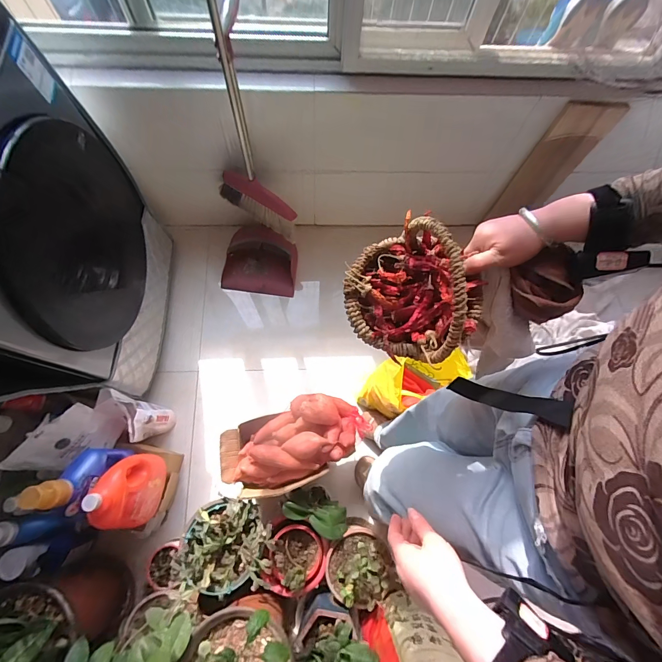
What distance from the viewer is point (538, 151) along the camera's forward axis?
104.6 centimetres

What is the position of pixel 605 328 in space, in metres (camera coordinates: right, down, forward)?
(0.787, -0.008, 1.010)

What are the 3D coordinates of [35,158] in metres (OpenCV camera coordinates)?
(-0.625, -0.363, 0.743)

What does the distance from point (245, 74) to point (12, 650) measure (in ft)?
4.247

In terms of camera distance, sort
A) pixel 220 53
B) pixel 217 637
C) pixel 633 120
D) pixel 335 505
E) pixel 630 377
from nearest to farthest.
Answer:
pixel 630 377 < pixel 220 53 < pixel 217 637 < pixel 335 505 < pixel 633 120

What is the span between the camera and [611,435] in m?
0.229

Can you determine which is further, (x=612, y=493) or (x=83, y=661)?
(x=83, y=661)

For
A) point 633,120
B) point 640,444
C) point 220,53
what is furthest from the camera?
point 633,120

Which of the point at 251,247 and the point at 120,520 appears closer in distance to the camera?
the point at 120,520

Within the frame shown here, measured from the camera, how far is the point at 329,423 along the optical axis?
3.042ft

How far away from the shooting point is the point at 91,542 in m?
0.975

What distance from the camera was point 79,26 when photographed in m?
0.810

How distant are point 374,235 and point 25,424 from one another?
4.113 ft

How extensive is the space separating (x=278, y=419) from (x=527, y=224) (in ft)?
2.523

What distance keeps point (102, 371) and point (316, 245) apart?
0.893 m

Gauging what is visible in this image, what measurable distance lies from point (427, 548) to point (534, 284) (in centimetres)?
33.0

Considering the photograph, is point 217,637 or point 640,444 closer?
point 640,444

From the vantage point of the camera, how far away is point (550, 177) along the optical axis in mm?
1174

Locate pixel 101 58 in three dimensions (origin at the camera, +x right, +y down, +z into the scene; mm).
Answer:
(-562, -668, 864)

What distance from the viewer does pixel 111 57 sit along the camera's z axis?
86.6 centimetres

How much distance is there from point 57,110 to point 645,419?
1.063 m

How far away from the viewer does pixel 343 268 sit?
1.707 metres

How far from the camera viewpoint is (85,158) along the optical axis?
846mm
